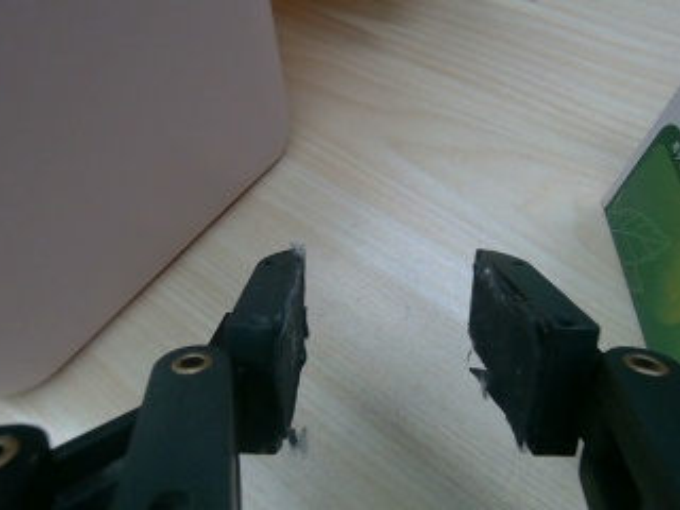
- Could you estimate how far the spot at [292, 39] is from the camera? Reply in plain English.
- The spot at [292, 39] lies at roughly 23.4 cm from the camera.
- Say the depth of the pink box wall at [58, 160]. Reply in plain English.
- The pink box wall at [58, 160] sits 11.5 cm from the camera.
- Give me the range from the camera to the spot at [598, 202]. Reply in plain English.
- Relative to the camera, the spot at [598, 202] sits at a depth of 17.3 cm.
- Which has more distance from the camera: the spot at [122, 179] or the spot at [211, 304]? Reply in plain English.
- Checking the spot at [211, 304] against the spot at [122, 179], the farther from the camera turns out to be the spot at [211, 304].
